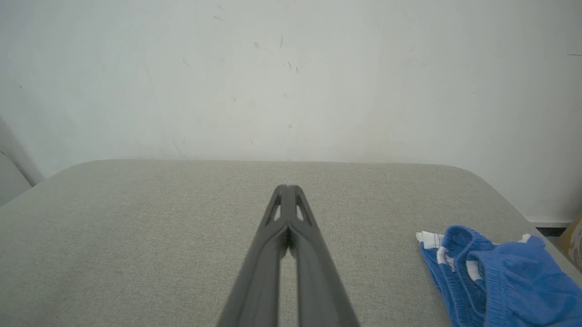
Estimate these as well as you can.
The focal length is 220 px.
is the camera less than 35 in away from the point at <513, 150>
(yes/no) Yes
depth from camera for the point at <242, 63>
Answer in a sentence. I'd say 22.6 in.
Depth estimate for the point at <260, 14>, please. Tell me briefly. Maybe 20.0 in.
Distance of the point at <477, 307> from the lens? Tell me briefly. About 8.3 in from the camera.
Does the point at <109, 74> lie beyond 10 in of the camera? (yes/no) Yes
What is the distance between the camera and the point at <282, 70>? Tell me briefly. 22.4 in or so.
